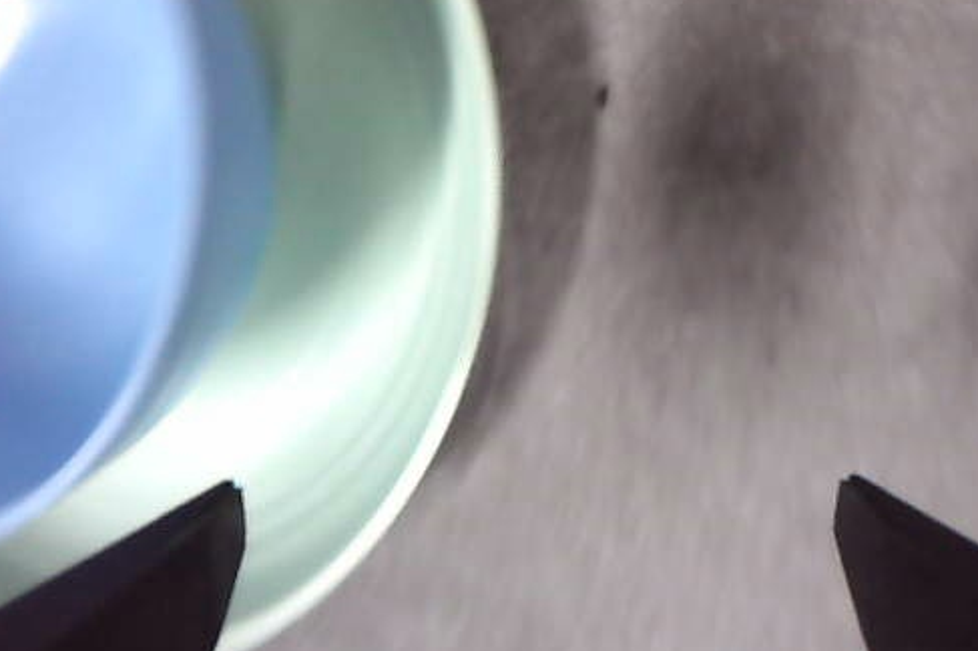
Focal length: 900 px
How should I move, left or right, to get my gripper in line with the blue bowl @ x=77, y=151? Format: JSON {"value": "left"}
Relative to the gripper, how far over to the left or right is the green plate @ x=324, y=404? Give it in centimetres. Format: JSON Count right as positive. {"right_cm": -5}
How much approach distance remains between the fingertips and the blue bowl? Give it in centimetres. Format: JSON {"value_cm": 10}
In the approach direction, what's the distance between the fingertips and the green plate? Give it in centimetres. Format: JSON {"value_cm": 7}
